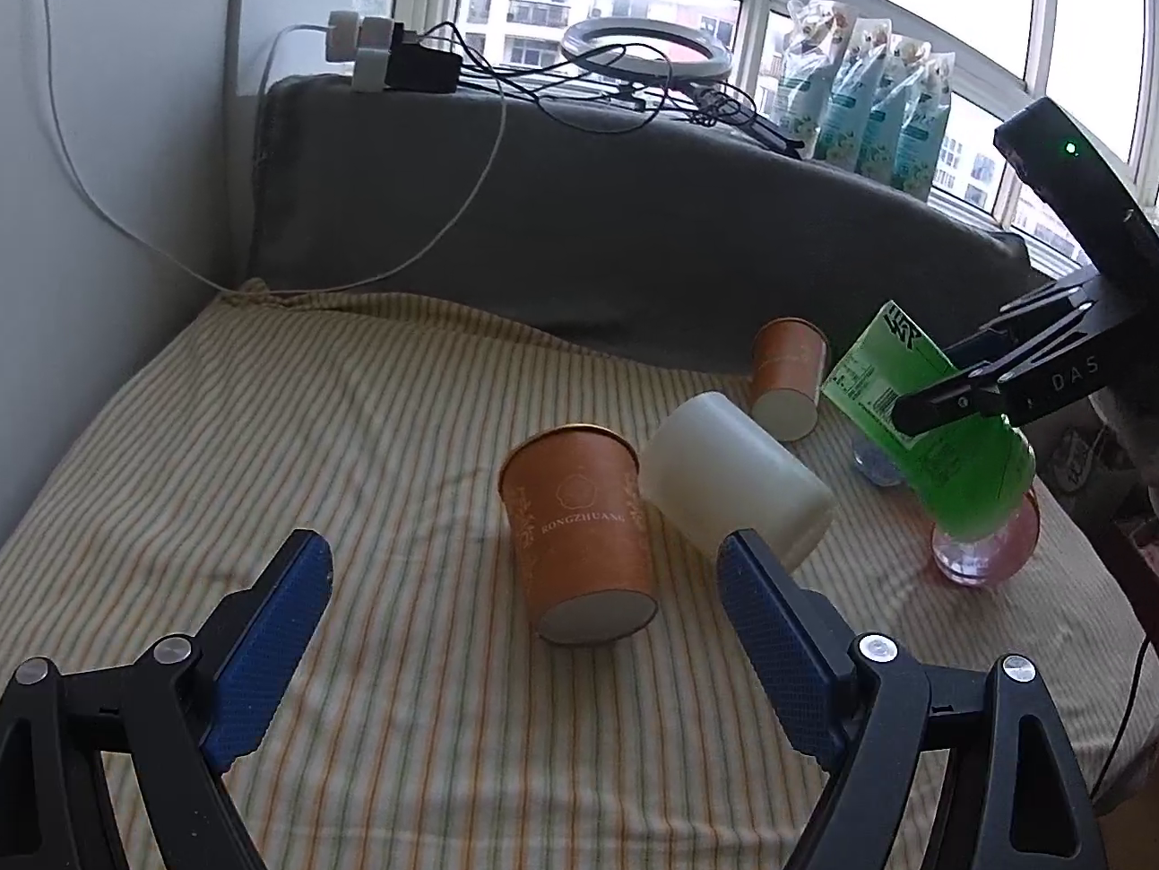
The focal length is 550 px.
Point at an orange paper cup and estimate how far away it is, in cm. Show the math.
Location: (567, 487)
Opposite edges: (515, 543), (646, 525)
Apparent span = √((646 − 515)² + (543 − 525)²) = 132 px
True span ≈ 5.6 cm
Distance = focal length × true span ÷ apparent span = 550 × 5.6 ÷ 132 = 23.3 cm
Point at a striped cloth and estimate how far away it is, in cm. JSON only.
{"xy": [443, 762], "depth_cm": 17.1}
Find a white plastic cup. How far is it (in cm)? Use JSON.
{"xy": [716, 475], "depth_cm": 25.7}
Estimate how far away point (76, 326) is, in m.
0.298
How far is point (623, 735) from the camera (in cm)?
18.9
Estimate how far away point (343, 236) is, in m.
0.471
